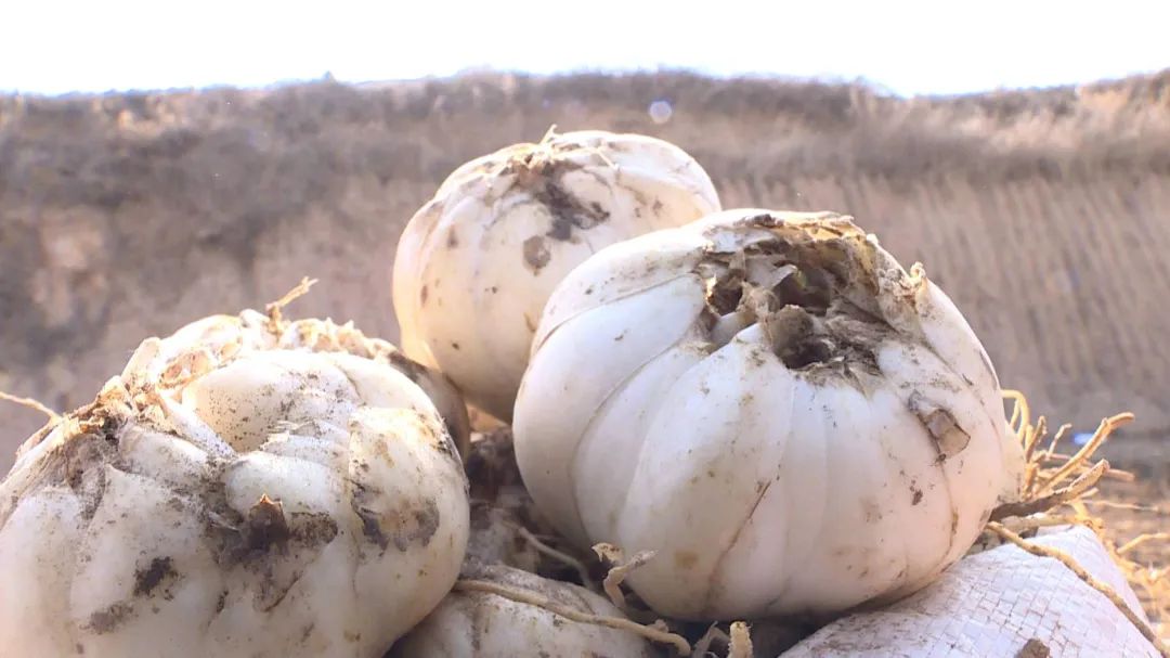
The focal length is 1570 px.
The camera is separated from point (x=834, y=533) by 19.6 centimetres.
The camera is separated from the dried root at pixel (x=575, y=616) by 19.6 centimetres.
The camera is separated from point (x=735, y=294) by 21.1 centimetres.
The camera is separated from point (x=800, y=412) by 19.5 centimetres.
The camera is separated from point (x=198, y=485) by 17.5 centimetres.
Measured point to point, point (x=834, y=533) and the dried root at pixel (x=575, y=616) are 3.4 centimetres apart.
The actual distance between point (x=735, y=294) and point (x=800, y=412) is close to 2.3 centimetres.
